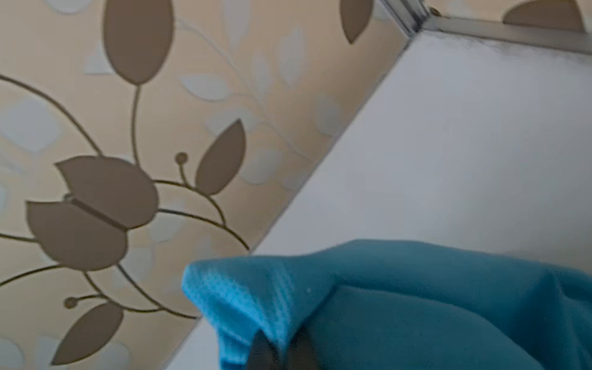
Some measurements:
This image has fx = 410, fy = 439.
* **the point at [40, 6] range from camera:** 41.0cm
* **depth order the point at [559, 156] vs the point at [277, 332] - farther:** The point at [559, 156]
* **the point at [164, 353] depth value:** 69.1cm
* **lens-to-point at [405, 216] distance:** 41.1cm
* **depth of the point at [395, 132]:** 47.5cm
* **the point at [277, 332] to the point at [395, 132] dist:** 41.3cm
